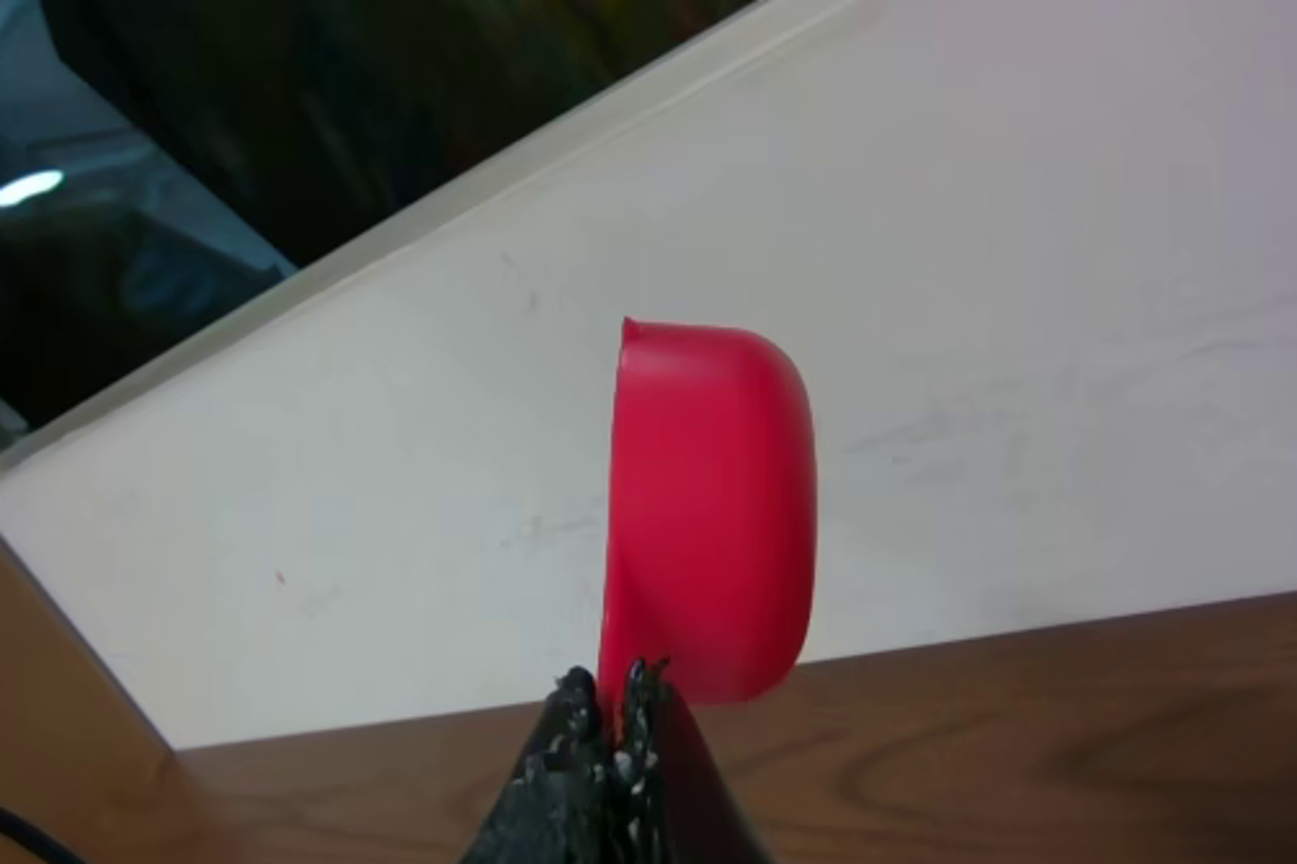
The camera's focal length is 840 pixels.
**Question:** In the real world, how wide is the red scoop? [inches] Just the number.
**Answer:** 1.0

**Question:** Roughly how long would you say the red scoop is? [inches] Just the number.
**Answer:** 2.0

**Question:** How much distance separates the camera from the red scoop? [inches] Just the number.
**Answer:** 4.1

